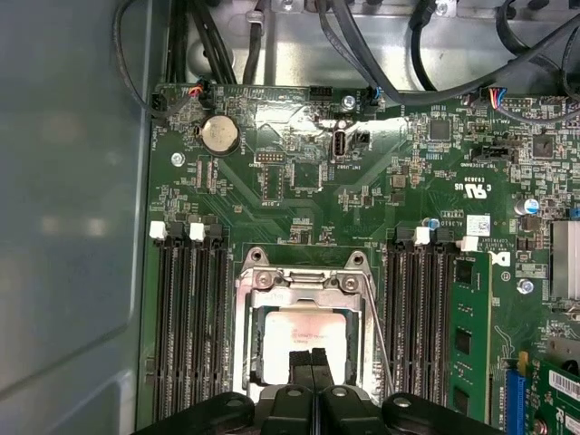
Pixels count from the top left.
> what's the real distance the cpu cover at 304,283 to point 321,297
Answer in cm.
Somewhere around 1.2 cm.
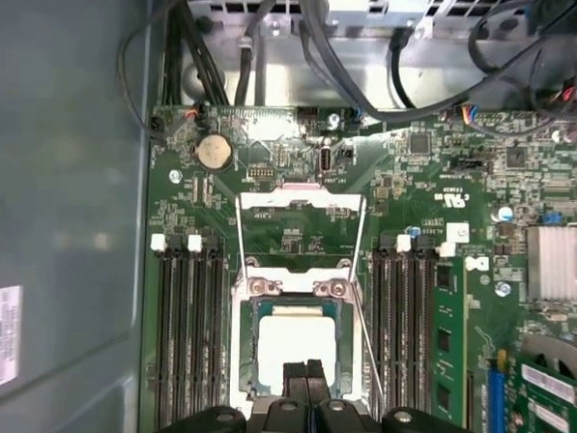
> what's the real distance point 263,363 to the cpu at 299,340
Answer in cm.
Somewhere around 2.4 cm.
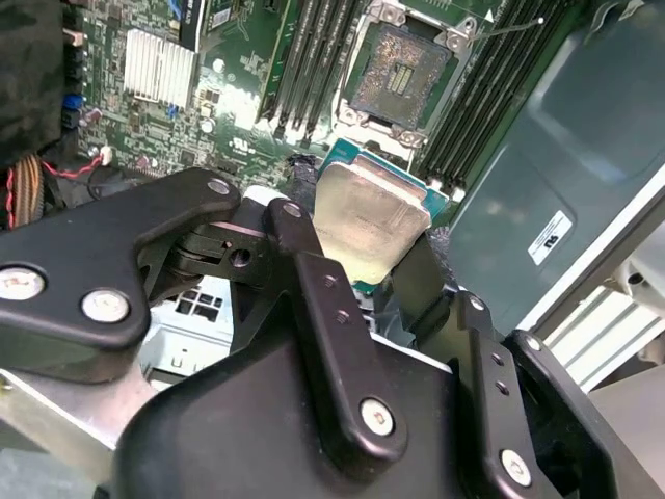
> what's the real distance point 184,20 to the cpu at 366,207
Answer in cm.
Somewhere around 15.0 cm.
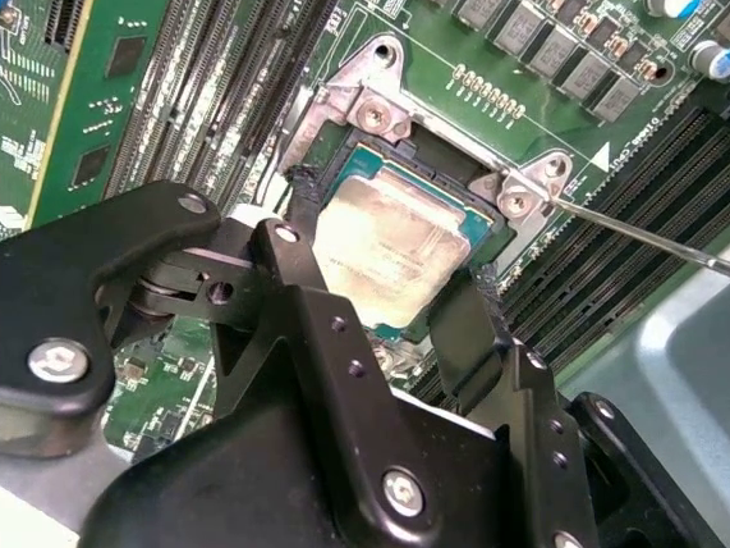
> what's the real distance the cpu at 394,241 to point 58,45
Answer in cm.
Somewhere around 9.5 cm.
